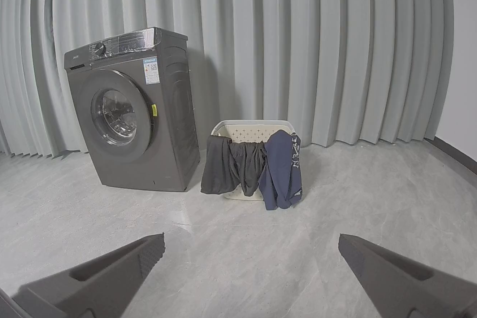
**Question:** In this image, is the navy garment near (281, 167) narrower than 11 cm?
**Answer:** No

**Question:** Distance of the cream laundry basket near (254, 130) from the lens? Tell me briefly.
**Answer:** I'd estimate 102.7 cm.

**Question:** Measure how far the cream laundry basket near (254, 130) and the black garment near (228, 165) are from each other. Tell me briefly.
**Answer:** I'd say 30.4 cm.

